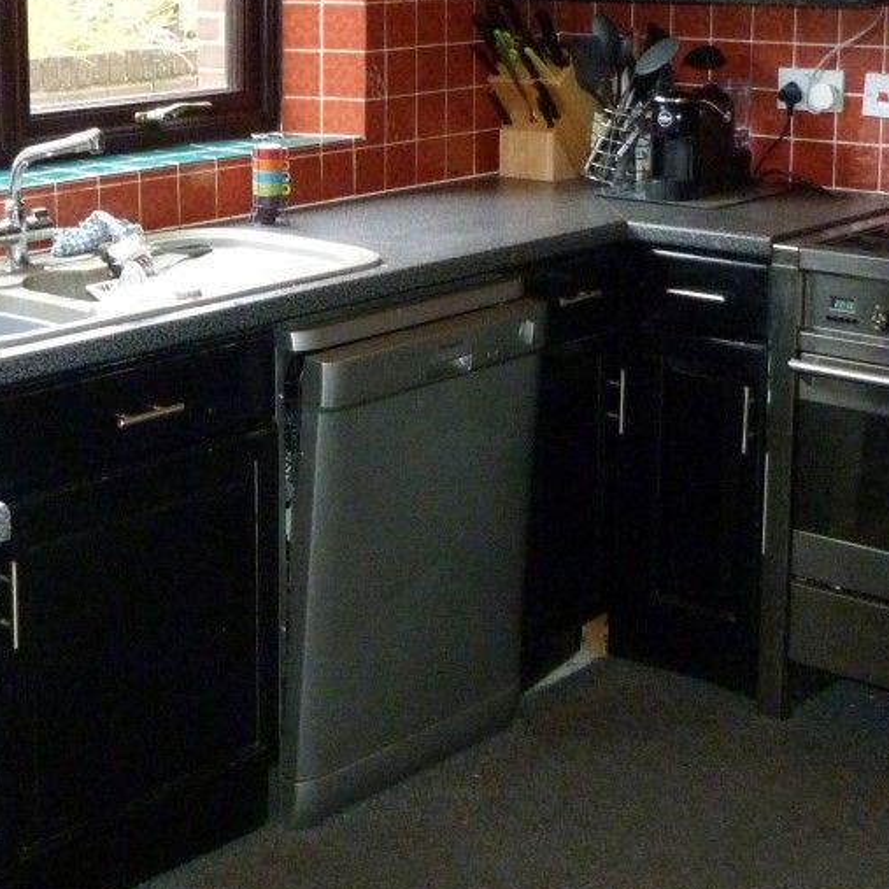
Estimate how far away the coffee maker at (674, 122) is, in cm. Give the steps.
Endpoints: (701, 44), (700, 200)
Real size ≈ 33.0 cm
Apparent size = √((701 − 700)² + (200 − 44)²) = 156 px
Focal length ≈ 1820 px
Depth = focal length × real size / apparent size = 1820 × 33.0 / 156 = 385.0 cm
